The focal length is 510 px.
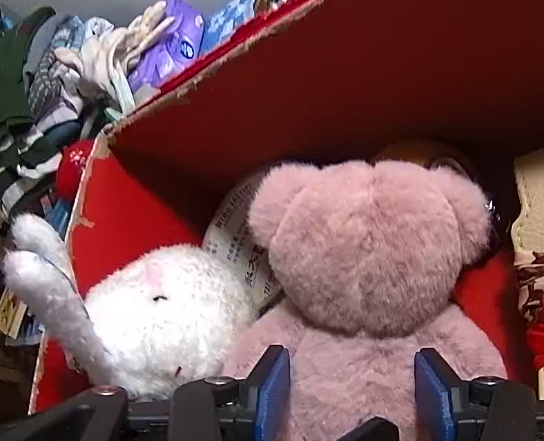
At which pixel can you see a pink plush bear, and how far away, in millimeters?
[368, 253], 147 millimeters

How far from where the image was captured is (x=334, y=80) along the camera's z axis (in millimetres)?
191

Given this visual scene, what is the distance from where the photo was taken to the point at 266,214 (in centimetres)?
16.5

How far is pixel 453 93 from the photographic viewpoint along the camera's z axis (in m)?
0.180

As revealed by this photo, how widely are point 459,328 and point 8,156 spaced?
2.083 ft

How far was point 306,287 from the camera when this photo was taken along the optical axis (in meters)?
0.156

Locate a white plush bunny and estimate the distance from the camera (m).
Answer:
(168, 315), 0.185 m

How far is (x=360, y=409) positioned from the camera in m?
0.148

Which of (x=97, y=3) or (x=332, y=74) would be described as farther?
(x=97, y=3)

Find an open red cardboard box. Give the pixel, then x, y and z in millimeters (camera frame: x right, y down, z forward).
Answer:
(493,26), at (70, -65, 149)

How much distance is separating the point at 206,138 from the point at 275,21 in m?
0.081

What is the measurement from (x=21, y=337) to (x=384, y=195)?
728 millimetres

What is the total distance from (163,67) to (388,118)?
39.8 cm

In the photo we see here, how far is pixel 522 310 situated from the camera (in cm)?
16.4

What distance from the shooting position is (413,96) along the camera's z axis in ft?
0.615

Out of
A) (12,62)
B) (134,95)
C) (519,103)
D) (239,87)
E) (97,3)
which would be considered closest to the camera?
(519,103)

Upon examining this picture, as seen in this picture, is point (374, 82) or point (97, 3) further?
point (97, 3)

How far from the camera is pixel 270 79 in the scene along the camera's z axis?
197 millimetres

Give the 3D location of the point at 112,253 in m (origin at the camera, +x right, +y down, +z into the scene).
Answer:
(-0.079, 0.016, 0.244)

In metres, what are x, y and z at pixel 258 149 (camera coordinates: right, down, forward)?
(-0.007, -0.033, 0.242)
